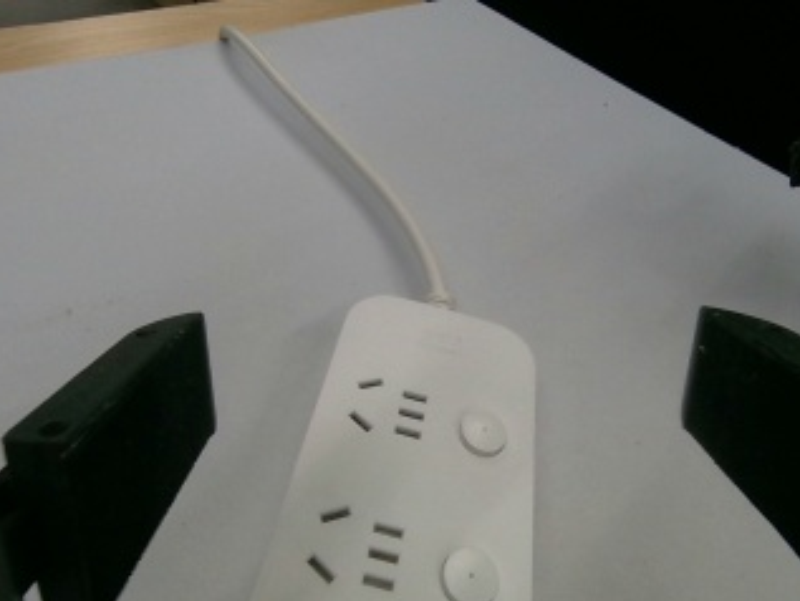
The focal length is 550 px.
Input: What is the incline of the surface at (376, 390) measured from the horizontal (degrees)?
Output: Around 0°.
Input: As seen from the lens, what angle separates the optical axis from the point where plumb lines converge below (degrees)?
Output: Around 43°.
